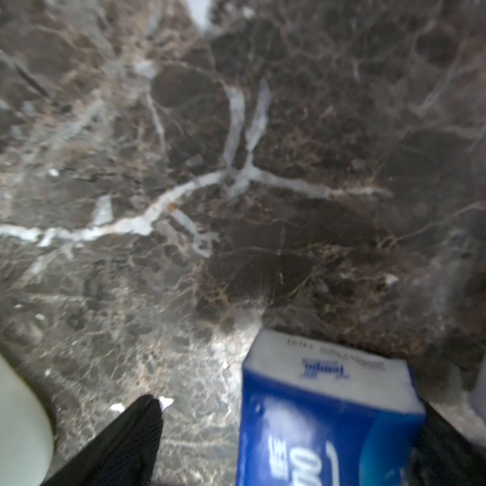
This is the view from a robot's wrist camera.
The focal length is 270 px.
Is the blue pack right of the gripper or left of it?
right
